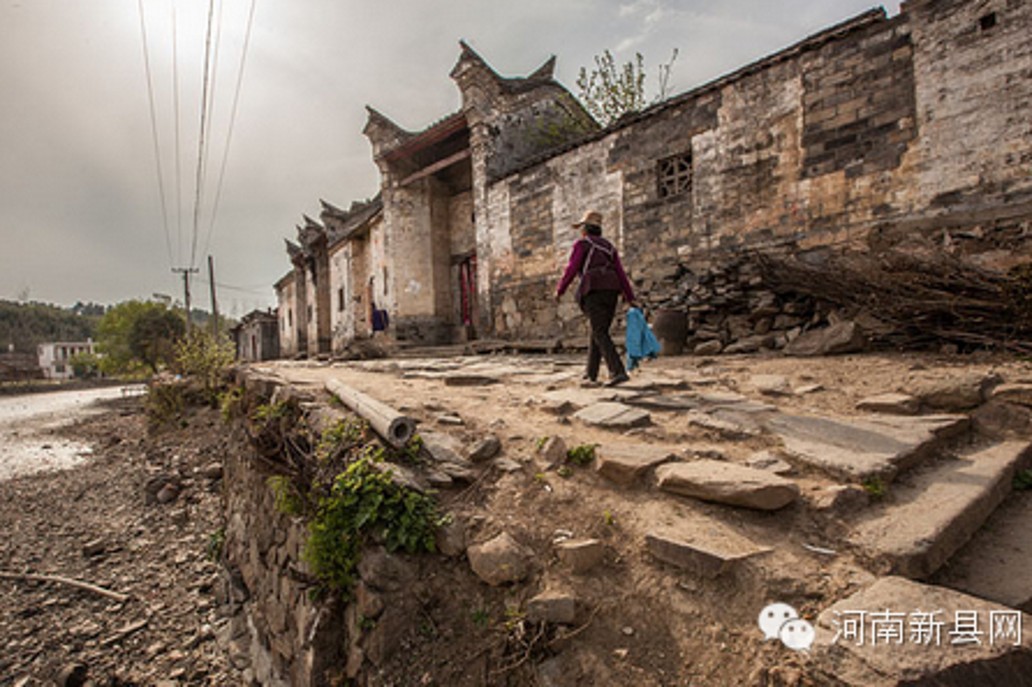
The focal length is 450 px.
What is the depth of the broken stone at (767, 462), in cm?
230.2
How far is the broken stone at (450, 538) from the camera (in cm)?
225.8
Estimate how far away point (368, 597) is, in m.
2.22
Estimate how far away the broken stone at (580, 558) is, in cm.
192.0
